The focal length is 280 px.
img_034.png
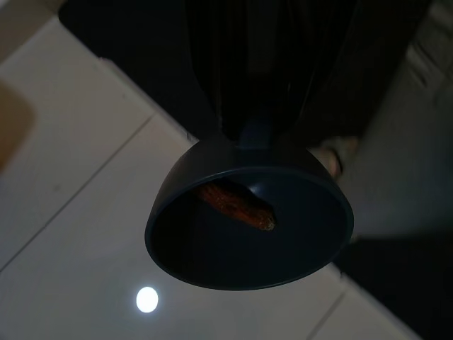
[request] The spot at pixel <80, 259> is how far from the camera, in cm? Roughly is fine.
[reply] Around 55 centimetres.
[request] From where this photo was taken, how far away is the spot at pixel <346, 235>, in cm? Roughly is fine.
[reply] 13 centimetres.
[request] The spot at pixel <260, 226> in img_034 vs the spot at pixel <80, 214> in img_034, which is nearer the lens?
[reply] Closer: the spot at pixel <260, 226> in img_034
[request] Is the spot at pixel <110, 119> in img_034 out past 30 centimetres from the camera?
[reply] yes
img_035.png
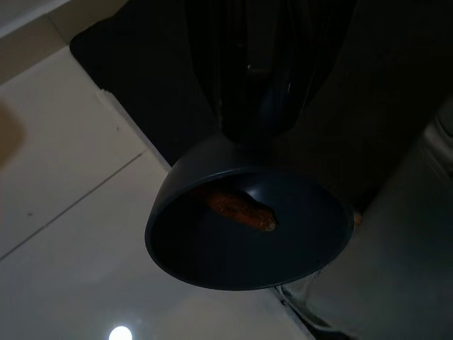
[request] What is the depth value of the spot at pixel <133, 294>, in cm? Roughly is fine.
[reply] Roughly 49 centimetres.
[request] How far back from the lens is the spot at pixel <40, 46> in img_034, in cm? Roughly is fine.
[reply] Somewhere near 56 centimetres.
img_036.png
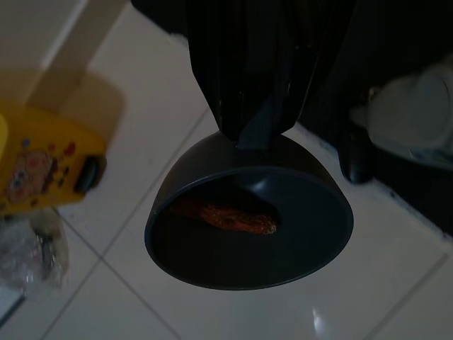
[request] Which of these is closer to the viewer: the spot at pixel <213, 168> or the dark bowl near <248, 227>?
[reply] That would be the spot at pixel <213, 168>.
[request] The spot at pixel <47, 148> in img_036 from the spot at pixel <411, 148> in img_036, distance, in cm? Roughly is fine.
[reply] Roughly 58 centimetres.
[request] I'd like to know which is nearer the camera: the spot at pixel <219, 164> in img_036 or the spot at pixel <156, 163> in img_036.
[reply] The spot at pixel <219, 164> in img_036 is closest.
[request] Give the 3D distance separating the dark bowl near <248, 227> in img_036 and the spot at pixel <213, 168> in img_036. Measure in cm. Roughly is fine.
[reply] Somewhere around 8 centimetres.
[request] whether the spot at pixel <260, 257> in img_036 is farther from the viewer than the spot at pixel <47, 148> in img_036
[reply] no
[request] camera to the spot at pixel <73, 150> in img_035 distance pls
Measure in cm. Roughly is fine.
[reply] 53 centimetres.
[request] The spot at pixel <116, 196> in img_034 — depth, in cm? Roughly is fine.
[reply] It's about 55 centimetres away.
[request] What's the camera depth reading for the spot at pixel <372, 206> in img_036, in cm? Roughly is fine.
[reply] About 57 centimetres from the camera.
